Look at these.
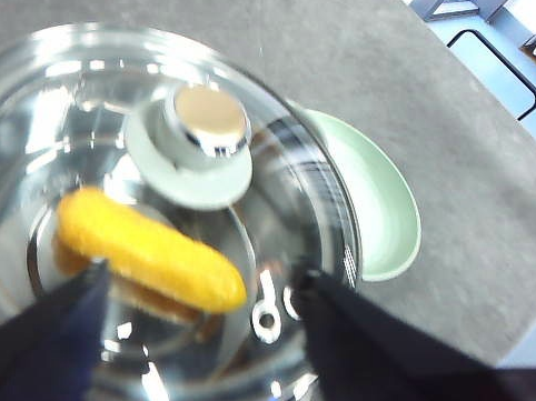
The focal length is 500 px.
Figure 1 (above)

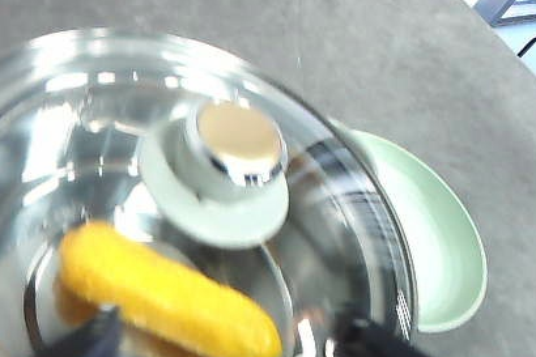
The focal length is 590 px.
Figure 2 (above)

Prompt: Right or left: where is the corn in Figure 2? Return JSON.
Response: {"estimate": "left"}

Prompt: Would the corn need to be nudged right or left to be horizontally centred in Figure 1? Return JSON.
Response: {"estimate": "right"}

